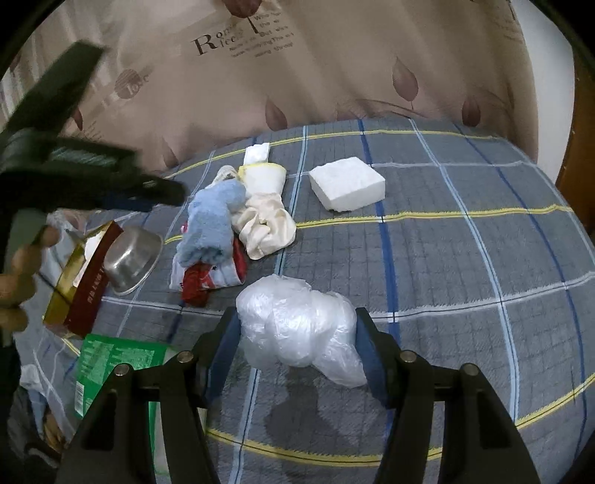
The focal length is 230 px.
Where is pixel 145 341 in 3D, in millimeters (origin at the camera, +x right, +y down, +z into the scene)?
(-169, 100, 203)

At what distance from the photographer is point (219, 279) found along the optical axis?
0.219 metres

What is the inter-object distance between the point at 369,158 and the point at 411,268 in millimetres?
197

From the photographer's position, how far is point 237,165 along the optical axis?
0.399m

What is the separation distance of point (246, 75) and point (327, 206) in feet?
1.047

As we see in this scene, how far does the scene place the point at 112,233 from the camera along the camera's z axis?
1.091 feet

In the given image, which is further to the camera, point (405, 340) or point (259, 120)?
point (259, 120)

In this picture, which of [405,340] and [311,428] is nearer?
[311,428]

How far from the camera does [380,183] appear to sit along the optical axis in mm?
233

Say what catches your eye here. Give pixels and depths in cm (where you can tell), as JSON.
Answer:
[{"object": "blue cloth", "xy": [212, 223], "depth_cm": 20.1}, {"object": "crumpled clear plastic bag", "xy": [298, 328]}, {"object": "green packet", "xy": [115, 357], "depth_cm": 12.3}]

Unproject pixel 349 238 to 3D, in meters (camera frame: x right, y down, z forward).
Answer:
(0.053, -0.014, 0.224)

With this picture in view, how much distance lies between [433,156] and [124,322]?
0.501m

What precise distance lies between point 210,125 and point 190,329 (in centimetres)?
41.9

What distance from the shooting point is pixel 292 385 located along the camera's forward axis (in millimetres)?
148

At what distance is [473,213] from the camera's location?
0.200 meters

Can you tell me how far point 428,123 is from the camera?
342mm

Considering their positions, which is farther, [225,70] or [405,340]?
[225,70]

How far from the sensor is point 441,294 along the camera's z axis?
160 mm
